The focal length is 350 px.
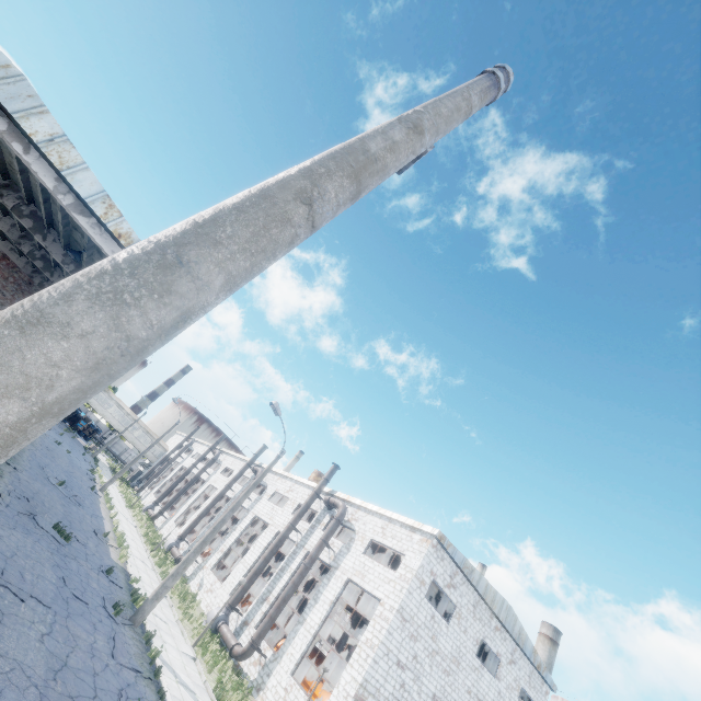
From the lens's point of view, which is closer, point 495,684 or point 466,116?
point 466,116

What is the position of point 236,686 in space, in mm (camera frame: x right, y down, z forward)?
(-5358, 15714, 16406)

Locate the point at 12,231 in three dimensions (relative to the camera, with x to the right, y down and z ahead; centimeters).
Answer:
(-1826, -642, 1894)

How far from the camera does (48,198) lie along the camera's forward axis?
1304cm

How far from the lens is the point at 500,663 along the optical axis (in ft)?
73.0

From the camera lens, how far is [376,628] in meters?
17.3

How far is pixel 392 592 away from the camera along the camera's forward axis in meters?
18.3

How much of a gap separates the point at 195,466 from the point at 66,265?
37.5 metres

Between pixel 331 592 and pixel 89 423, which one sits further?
pixel 89 423

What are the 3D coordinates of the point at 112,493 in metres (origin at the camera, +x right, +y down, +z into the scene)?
(-25.38, 15.23, 37.34)

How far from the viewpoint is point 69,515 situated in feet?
64.0

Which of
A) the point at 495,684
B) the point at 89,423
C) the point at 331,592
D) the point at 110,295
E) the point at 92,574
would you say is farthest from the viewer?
the point at 89,423

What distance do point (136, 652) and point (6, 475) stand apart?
11187 millimetres

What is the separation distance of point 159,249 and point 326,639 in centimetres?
8796

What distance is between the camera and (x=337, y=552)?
73.8 ft

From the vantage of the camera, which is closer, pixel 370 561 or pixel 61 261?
pixel 61 261

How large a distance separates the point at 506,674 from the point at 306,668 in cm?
1300

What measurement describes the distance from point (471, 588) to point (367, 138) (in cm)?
2576

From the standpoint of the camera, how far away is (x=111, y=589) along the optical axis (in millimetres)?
15242

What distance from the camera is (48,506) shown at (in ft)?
59.1

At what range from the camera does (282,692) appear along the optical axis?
17.3 meters

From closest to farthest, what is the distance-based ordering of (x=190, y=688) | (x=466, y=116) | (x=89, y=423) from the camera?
(x=466, y=116) → (x=190, y=688) → (x=89, y=423)

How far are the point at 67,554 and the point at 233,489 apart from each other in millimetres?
23367
